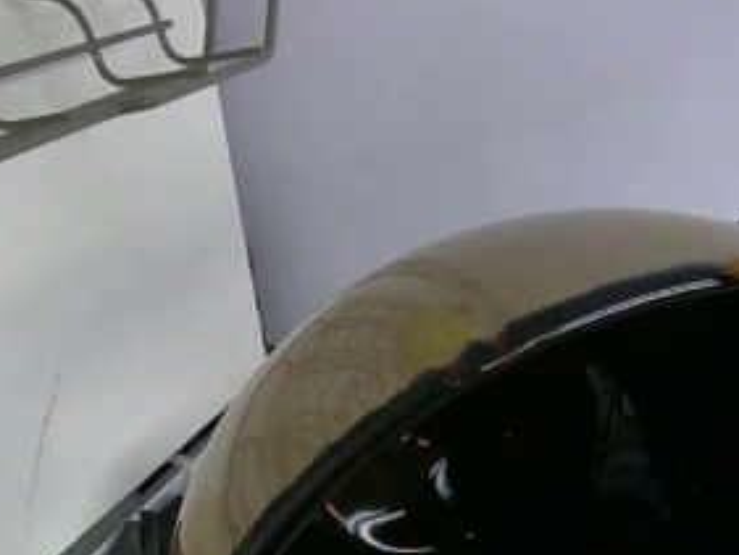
How far is the spot at column 172, row 482 from me, looking through this camera (centimeters)? Roughly is fine. Return JSON.
=> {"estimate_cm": 59}
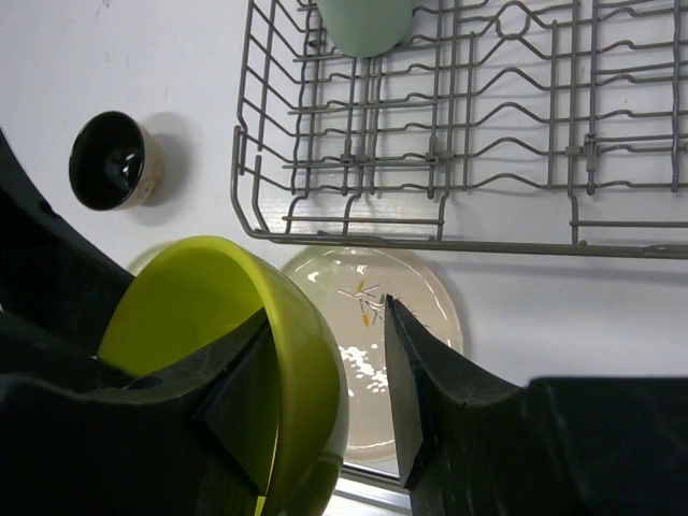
How far is the spot at column 91, row 362 from me, looking through this camera (centimeters)? Roughly is fine. Return JSON.
=> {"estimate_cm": 13}
